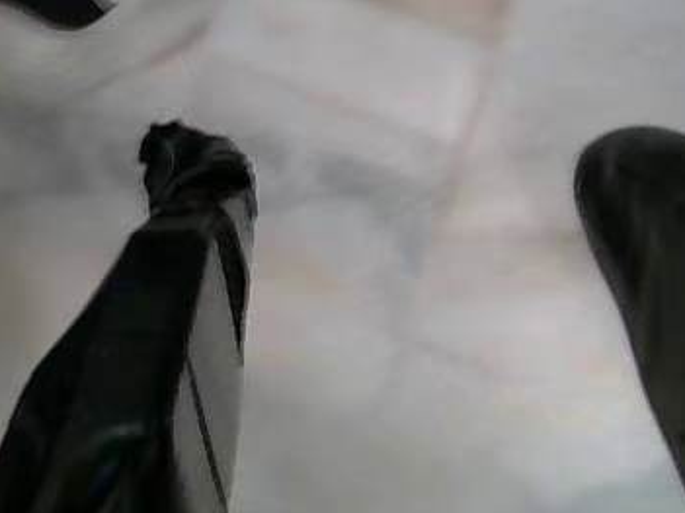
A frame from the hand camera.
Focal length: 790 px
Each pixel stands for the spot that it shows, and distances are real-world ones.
Query: What's the spatial distance between the point at (492, 178) and the point at (514, 369)? Use a full sentence.
Result: The real-world distance between the point at (492, 178) and the point at (514, 369) is approximately 0.172 m.
Query: What distance separates the point at (397, 12) from the point at (399, 422)? Use a full sentence.
Result: The point at (399, 422) lies at a distance from the point at (397, 12) of about 0.401 m.
Query: Is it more than 1 m from the camera to the point at (399, 422)?
Result: no
Query: How far away does the point at (397, 12) sit from the point where this was shot? Use a full sentence.
Result: The point at (397, 12) has a depth from the camera of 0.789 m.
